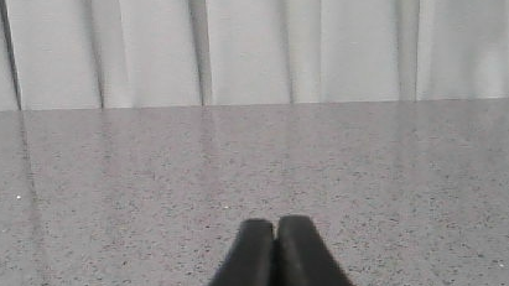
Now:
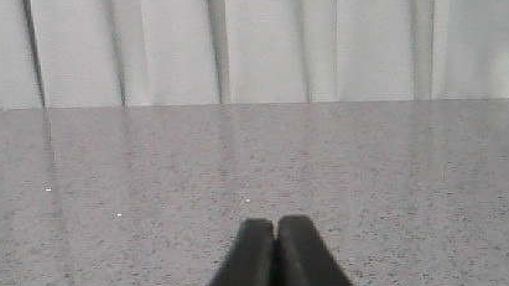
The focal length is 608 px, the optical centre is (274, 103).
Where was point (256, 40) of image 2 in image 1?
[238, 40]
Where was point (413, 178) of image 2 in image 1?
[395, 183]
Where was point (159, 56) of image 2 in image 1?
[138, 57]
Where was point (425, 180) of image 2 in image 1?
[408, 184]
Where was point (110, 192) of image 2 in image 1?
[83, 199]
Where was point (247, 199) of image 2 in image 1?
[225, 206]
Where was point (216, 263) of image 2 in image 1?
[188, 274]
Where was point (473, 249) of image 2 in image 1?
[456, 258]
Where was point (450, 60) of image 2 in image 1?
[435, 60]
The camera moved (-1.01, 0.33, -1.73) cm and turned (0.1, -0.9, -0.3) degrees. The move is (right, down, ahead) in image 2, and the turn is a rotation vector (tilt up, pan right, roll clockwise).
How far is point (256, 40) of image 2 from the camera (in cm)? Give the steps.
Match in image 1: (238, 40)
Lens distortion: small
Corrected for the turn = (238, 40) rotated by (-0.1, 0.9, 0.3) degrees = (248, 41)
Disparity in x = 248 - 256 = -8 px, too small to triangulate
Depth ≈ 78.3 cm
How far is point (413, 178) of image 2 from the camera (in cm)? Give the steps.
Match in image 1: (395, 183)
Lens distortion: small
Corrected for the turn = (395, 183) rotated by (-0.1, 0.9, 0.3) degrees = (405, 185)
Disparity in x = 405 - 413 = -8 px, too small to triangulate
Depth ≈ 53.8 cm
